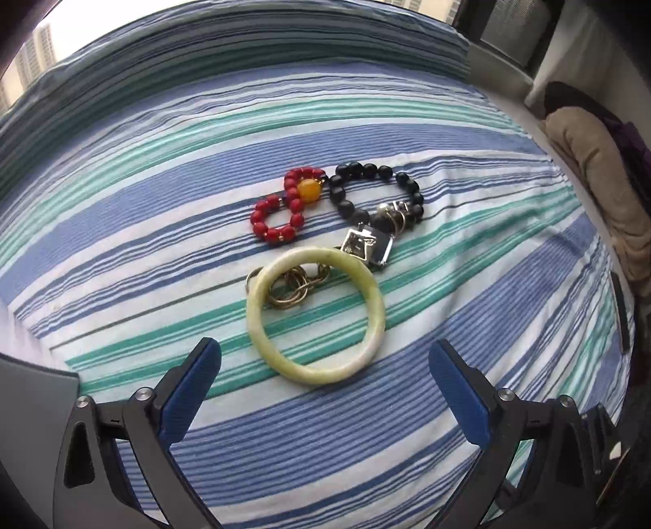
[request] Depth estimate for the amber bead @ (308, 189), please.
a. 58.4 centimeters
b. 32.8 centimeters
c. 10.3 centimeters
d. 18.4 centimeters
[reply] d
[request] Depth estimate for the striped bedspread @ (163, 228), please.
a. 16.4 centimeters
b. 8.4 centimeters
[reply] a
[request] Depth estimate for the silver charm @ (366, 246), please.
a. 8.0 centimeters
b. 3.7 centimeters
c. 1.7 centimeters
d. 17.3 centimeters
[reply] d
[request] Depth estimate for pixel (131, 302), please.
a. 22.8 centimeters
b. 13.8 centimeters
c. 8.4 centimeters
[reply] b
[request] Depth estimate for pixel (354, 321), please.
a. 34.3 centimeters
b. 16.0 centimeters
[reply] b
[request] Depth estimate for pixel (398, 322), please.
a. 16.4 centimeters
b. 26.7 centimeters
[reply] a
